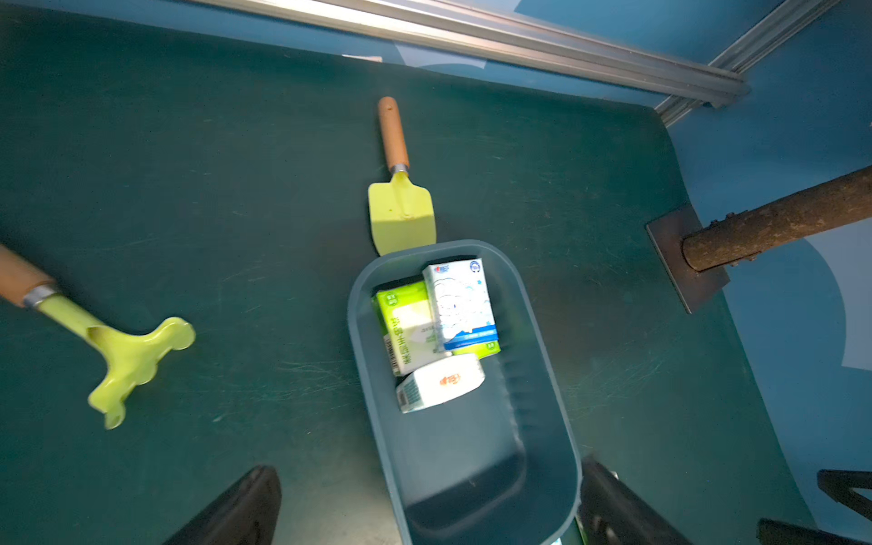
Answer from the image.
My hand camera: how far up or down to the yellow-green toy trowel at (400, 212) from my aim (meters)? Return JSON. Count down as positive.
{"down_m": -0.015}
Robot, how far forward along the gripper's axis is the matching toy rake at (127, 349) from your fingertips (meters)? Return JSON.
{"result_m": 0.113}
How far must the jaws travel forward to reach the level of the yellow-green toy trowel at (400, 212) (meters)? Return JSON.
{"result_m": 0.250}
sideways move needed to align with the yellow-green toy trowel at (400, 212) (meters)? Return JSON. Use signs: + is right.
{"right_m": -0.031}
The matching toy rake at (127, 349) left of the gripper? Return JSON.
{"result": true}
